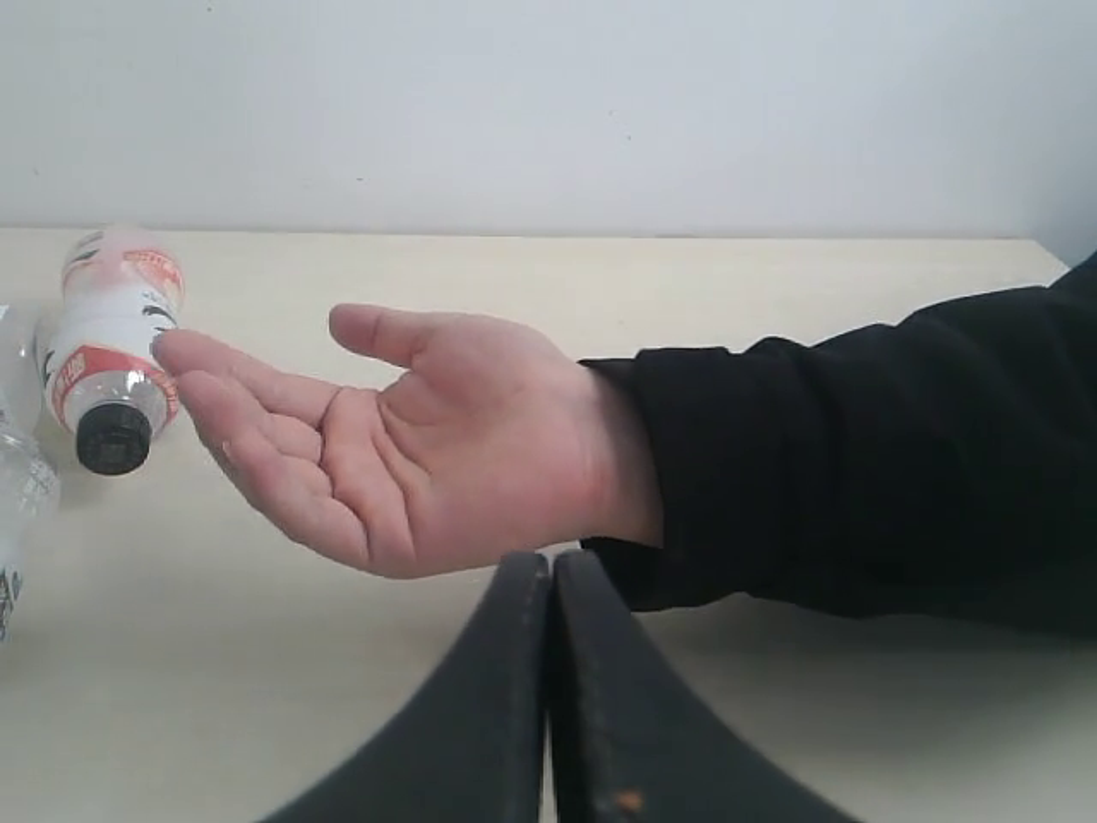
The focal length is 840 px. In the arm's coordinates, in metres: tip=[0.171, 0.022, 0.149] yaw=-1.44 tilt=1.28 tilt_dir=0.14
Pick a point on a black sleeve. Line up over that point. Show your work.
Black sleeve: pixel (904, 467)
Spot straight below the gripper: below the picture
Offset right in the picture: about 0.111 m
Offset up in the picture: about 0.120 m
Picture right, in the arm's axes = (cos(yaw), sin(yaw)) = (cos(-1.44), sin(-1.44)) = (0.130, -0.991)
Picture up, in the arm's axes = (-sin(yaw), cos(yaw)) = (0.991, 0.130)
Move = offset right * picture right + offset up * picture up = 0.111 * (0.130, -0.991) + 0.120 * (0.991, 0.130) = (0.133, -0.094) m
New position = tip + move = (0.171, 0.022) + (0.133, -0.094) = (0.304, -0.072) m
Distance to move = sqrt(0.133^2 + (-0.094)^2) = 0.163 m
Lined up already (within 0.02 m)? 0.163 >= 0.02, so no
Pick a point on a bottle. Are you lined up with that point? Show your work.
Bottle: pixel (108, 393)
Spot straight below the gripper: below the picture
Offset right in the picture: about -0.202 m
Offset up in the picture: about 0.236 m
Picture right, in the arm's axes = (cos(yaw), sin(yaw)) = (cos(-1.44), sin(-1.44)) = (0.130, -0.991)
Picture up, in the arm's axes = (-sin(yaw), cos(yaw)) = (0.991, 0.130)
Move = offset right * picture right + offset up * picture up = -0.202 * (0.130, -0.991) + 0.236 * (0.991, 0.130) = (0.208, 0.231) m
New position = tip + move = (0.171, 0.022) + (0.208, 0.231) = (0.379, 0.253) m
Distance to move = sqrt(0.208^2 + 0.231^2) = 0.311 m
Lined up (within 0.02 m)? 0.311 >= 0.02, so no
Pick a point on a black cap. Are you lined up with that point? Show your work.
Black cap: pixel (112, 432)
Spot straight below the gripper: below the picture
Offset right in the picture: about -0.194 m
Offset up in the picture: about 0.215 m
Picture right, in the arm's axes = (cos(yaw), sin(yaw)) = (cos(-1.44), sin(-1.44)) = (0.130, -0.991)
Picture up, in the arm's axes = (-sin(yaw), cos(yaw)) = (0.991, 0.130)
Move = offset right * picture right + offset up * picture up = -0.194 * (0.130, -0.991) + 0.215 * (0.991, 0.130) = (0.188, 0.220) m
New position = tip + move = (0.171, 0.022) + (0.188, 0.220) = (0.359, 0.242) m
Distance to move = sqrt(0.188^2 + 0.220^2) = 0.289 m
Lined up (within 0.02 m)? 0.289 >= 0.02, so no
